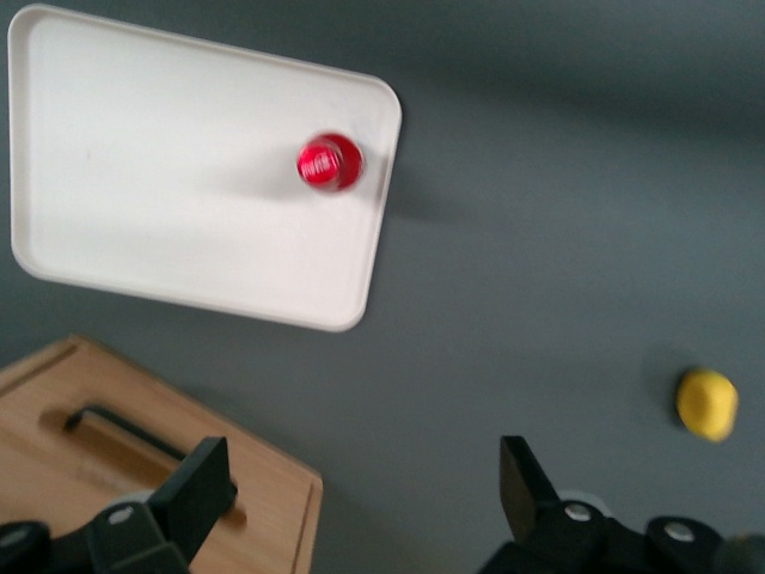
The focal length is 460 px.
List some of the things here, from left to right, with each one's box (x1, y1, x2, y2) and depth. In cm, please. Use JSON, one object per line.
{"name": "wooden box", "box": [0, 336, 323, 574], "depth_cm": 36.0}
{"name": "white tray", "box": [8, 5, 402, 330], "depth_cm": 47.5}
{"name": "red bottle", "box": [296, 133, 363, 191], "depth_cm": 30.8}
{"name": "yellow lemon", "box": [675, 368, 739, 442], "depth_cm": 52.3}

